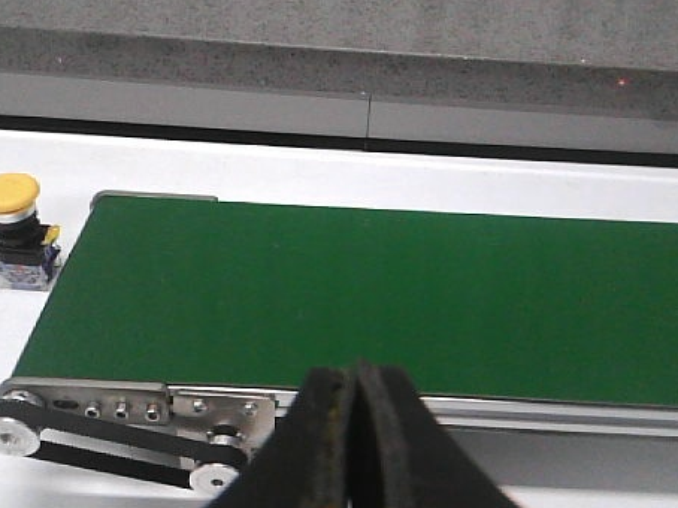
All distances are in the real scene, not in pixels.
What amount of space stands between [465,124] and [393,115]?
0.063 meters

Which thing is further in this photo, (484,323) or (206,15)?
(206,15)

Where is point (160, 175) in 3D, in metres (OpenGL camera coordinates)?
(-0.149, 0.066, -0.615)

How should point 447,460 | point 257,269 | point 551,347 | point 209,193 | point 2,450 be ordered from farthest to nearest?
1. point 209,193
2. point 257,269
3. point 551,347
4. point 2,450
5. point 447,460

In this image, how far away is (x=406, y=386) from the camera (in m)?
0.111

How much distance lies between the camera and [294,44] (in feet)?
1.952

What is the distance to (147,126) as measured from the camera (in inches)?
25.99

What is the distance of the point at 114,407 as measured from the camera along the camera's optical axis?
1.179 feet

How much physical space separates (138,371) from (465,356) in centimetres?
16.5

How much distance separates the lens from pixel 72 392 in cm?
35.5

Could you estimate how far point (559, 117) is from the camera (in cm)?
62.5

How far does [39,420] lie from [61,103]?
386 mm

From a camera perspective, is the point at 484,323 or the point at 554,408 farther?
the point at 484,323

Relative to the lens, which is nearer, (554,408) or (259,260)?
(554,408)

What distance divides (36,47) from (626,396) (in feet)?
1.714

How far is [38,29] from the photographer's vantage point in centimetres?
59.8

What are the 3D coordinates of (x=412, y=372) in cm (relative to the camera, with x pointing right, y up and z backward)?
(3.8, -6.0, -37.1)

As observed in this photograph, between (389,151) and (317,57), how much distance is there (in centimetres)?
11.2

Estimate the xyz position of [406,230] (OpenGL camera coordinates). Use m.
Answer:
(0.043, 0.015, -0.458)

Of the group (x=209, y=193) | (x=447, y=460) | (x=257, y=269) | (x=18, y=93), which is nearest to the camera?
(x=447, y=460)

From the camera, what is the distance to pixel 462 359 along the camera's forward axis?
0.378 m

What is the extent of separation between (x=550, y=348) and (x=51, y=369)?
253mm

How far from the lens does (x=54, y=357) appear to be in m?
0.369
